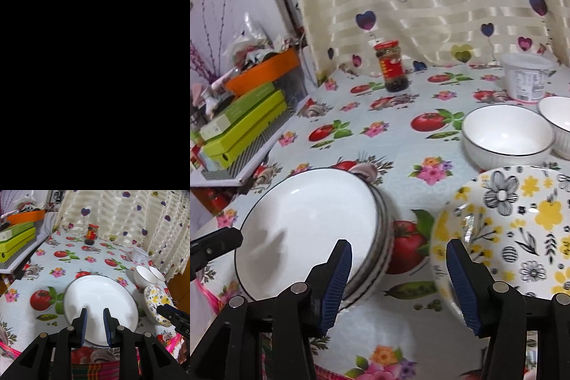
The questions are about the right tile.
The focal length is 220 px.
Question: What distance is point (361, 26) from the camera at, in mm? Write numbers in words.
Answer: Five hundred forty-three millimetres

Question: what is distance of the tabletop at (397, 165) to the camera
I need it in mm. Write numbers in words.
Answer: Three hundred twenty-nine millimetres

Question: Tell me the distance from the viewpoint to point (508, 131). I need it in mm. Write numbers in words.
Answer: Two hundred sixty-seven millimetres

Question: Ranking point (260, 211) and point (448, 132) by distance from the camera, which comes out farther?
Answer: Point (448, 132)

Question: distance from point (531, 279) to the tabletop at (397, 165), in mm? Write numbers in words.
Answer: Two hundred thirty-seven millimetres

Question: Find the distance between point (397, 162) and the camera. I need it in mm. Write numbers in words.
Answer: Three hundred thirty-four millimetres

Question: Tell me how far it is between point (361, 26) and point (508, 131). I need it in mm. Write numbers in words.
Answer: Five hundred fifty-six millimetres

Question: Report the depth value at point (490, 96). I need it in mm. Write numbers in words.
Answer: Four hundred nine millimetres

